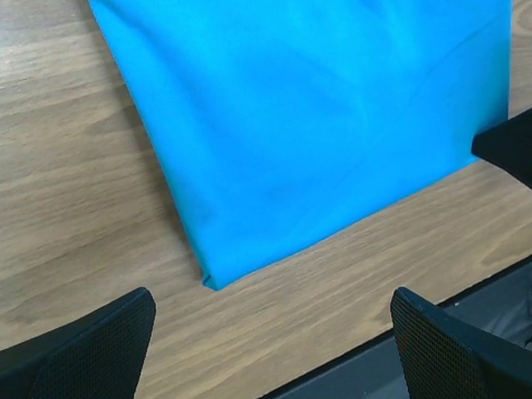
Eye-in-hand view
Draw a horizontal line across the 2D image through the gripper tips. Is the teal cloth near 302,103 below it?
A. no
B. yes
A.
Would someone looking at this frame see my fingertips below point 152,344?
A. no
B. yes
A.
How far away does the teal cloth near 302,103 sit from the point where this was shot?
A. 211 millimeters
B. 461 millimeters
A.
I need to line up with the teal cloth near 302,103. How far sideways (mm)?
right: 14 millimeters
